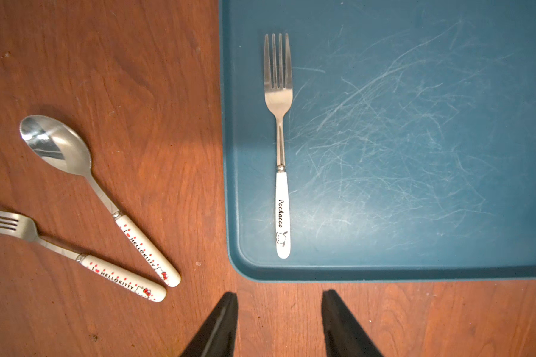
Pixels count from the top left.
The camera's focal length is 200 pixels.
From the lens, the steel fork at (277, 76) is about 164 mm away.
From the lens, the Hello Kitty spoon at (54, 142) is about 156 mm away.
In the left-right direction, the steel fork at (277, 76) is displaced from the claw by 4 mm to the left.
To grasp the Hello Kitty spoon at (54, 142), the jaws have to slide left.
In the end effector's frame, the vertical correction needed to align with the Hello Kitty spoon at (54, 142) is 43 mm up.
